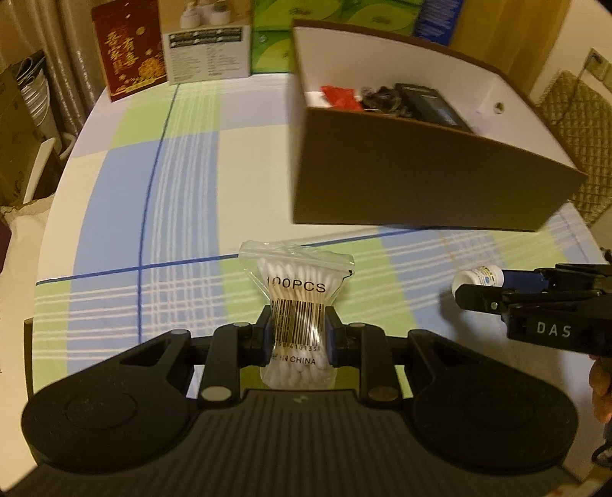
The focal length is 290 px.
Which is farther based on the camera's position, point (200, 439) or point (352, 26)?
point (352, 26)

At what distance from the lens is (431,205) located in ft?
0.792

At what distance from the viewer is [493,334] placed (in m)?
0.218

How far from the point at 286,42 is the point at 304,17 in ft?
0.175

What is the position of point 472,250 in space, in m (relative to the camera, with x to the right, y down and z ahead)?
(0.183, 0.006, 0.268)

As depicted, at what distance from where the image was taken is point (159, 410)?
0.164 feet

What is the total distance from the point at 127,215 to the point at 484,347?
1.183 feet

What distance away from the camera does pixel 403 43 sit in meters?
0.307

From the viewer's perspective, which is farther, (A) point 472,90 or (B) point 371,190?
(A) point 472,90

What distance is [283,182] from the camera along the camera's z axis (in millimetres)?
283

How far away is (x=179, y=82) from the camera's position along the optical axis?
36.8 cm

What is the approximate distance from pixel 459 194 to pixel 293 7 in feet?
1.119

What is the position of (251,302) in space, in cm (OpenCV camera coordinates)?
(-3.9, 4.4, 21.6)

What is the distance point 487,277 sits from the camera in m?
0.164

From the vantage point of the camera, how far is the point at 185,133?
0.308 meters

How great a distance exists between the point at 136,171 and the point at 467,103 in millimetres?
504

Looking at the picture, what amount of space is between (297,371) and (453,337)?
0.162m

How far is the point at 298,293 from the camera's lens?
144mm

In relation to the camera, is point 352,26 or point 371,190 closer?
point 371,190

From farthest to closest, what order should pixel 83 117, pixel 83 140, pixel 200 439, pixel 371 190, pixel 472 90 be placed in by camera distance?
1. pixel 83 117
2. pixel 472 90
3. pixel 83 140
4. pixel 371 190
5. pixel 200 439

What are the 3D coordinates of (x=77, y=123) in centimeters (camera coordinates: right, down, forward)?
(-113.2, -61.3, 100.7)

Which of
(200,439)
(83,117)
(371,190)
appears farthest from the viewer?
(83,117)

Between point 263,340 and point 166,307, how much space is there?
0.452 feet
